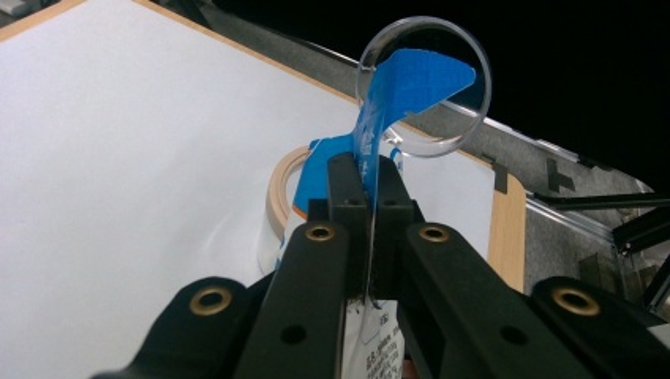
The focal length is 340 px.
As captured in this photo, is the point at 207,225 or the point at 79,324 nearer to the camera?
the point at 79,324

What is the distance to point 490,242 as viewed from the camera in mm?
354

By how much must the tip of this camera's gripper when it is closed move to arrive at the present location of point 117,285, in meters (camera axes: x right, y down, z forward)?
(-0.159, 0.064, 0.123)

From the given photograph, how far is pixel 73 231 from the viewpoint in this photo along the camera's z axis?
24.6cm

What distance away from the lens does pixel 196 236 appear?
268 mm

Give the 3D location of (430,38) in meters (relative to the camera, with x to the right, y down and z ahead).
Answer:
(0.053, -0.084, 0.190)

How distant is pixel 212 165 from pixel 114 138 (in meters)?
0.086

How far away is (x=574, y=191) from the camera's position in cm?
141.6

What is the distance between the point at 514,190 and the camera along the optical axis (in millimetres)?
417

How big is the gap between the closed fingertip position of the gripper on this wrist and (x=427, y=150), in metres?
0.110

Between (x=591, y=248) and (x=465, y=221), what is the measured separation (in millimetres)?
1255

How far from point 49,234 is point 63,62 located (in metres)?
0.187

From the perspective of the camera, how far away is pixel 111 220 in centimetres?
25.8

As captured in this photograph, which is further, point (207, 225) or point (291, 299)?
point (207, 225)

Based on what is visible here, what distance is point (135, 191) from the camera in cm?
27.5

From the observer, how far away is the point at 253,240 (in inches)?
10.93

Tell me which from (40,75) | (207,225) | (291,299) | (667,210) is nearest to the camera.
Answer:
(291,299)

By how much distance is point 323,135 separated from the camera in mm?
361

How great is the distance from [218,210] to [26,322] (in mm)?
136

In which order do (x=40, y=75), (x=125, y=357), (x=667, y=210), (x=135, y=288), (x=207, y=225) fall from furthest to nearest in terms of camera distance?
1. (x=667, y=210)
2. (x=40, y=75)
3. (x=207, y=225)
4. (x=135, y=288)
5. (x=125, y=357)

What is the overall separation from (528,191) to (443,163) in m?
1.132

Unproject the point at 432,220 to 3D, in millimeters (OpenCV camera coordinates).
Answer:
(96, 30, 338)

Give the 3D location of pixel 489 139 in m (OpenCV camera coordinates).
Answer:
(0.659, -0.214, 1.461)

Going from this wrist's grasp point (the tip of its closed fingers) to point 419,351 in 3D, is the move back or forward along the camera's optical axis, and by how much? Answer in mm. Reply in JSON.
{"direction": "back", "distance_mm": 39}

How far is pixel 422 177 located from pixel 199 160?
0.733ft

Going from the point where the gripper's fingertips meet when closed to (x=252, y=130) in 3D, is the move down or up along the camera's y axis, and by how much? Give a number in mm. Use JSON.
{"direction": "up", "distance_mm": 61}

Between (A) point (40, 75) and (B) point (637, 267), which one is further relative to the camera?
(B) point (637, 267)
